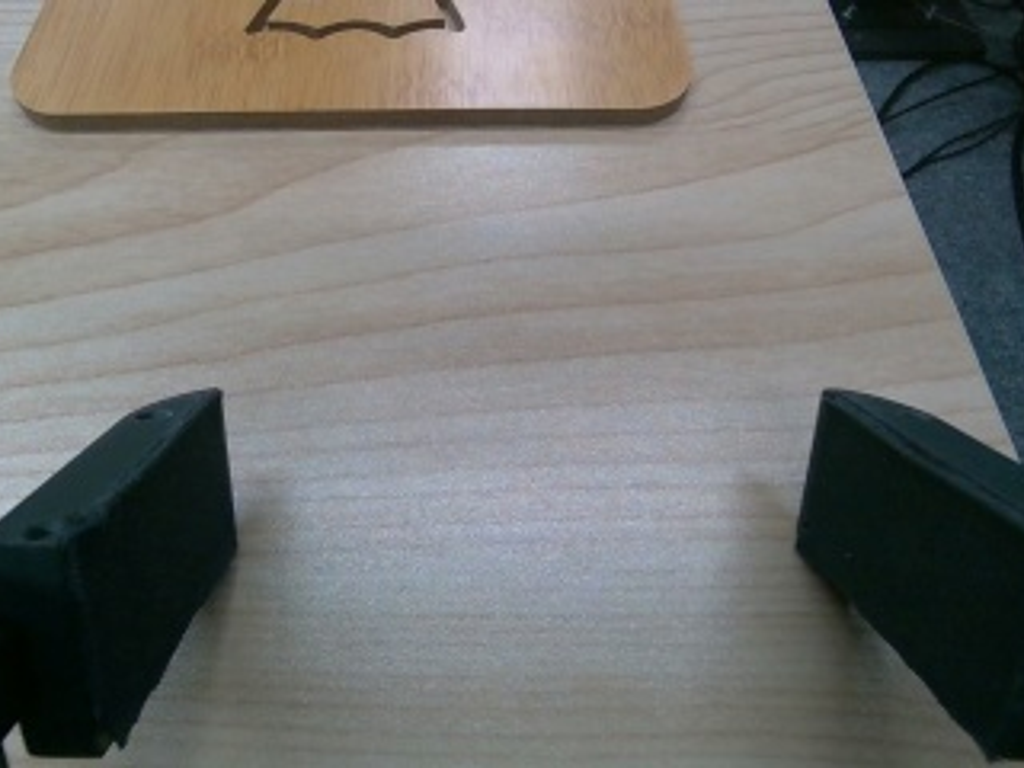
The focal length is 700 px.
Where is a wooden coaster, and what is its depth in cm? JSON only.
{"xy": [273, 62], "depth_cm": 14.4}
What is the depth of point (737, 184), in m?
0.134
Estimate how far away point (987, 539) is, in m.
0.063
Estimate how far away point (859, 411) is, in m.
0.080
